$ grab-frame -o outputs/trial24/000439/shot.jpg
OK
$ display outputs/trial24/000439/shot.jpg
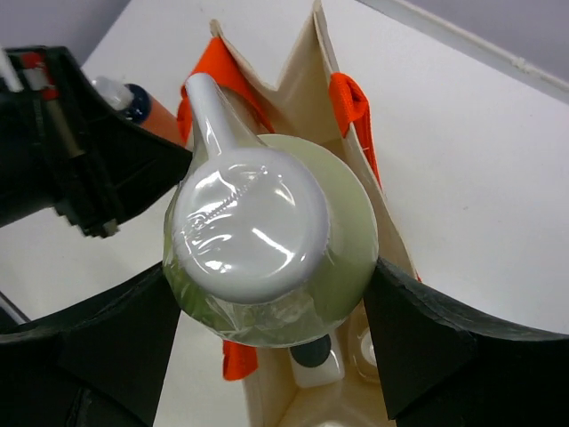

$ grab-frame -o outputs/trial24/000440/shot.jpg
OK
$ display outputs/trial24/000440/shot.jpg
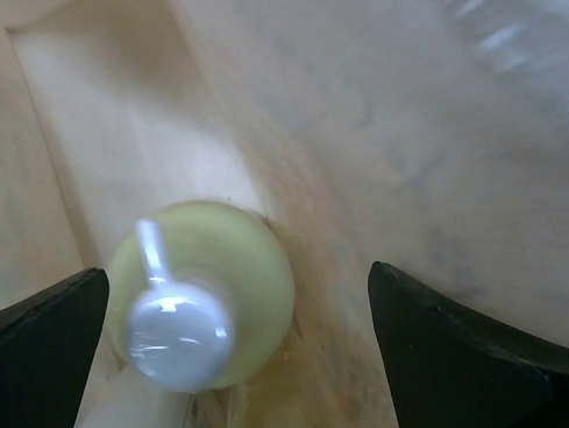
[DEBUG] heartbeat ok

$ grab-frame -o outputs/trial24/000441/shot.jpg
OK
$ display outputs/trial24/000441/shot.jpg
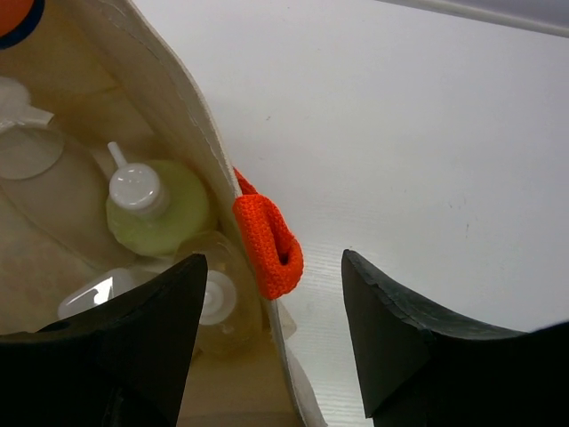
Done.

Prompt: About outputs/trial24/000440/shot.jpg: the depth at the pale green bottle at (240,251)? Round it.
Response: Its depth is about 17 centimetres.

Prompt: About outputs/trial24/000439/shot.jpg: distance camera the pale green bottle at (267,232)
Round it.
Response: Depth: 9 centimetres.

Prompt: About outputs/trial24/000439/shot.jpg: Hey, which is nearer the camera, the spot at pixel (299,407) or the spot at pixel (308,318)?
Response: The nearer one is the spot at pixel (308,318).

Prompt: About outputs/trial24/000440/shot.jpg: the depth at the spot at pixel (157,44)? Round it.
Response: I'd estimate 28 centimetres.

